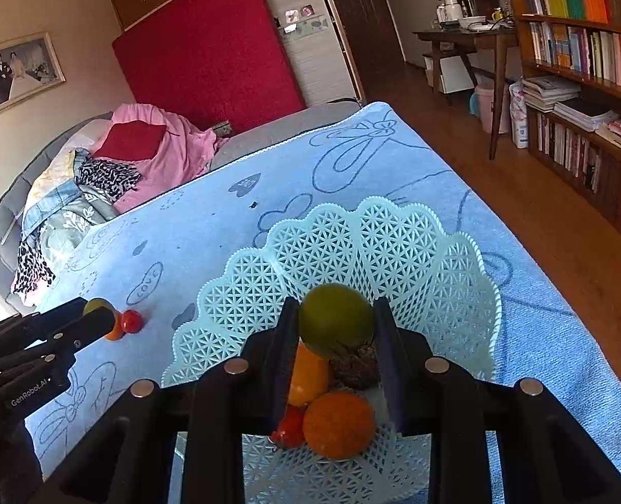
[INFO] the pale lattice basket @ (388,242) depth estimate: 0.217 m
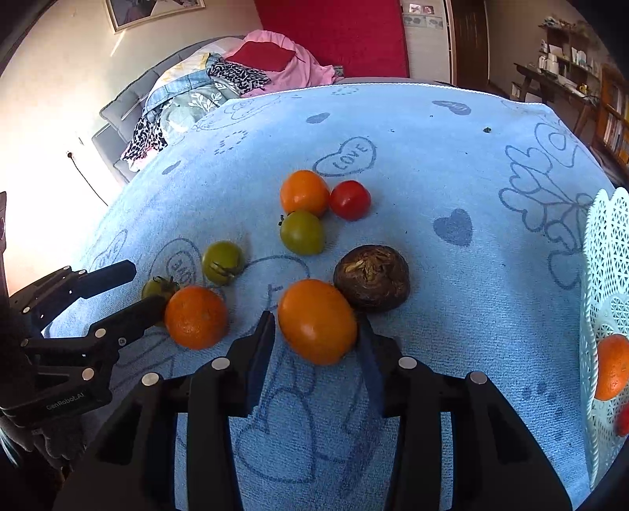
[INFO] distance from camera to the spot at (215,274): 0.147 m
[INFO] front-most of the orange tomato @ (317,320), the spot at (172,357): The orange tomato @ (317,320)
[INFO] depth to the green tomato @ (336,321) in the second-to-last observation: 0.111 m
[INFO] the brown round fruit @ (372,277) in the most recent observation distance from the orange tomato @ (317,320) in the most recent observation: 0.036 m
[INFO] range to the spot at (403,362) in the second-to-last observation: 0.081 m
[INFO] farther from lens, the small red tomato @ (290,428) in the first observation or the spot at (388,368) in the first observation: The small red tomato @ (290,428) in the first observation
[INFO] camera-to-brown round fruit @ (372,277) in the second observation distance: 0.116 m
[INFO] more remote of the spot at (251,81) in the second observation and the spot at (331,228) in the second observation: The spot at (251,81) in the second observation
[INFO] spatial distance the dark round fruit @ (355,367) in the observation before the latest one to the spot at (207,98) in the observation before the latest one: 3.327 m
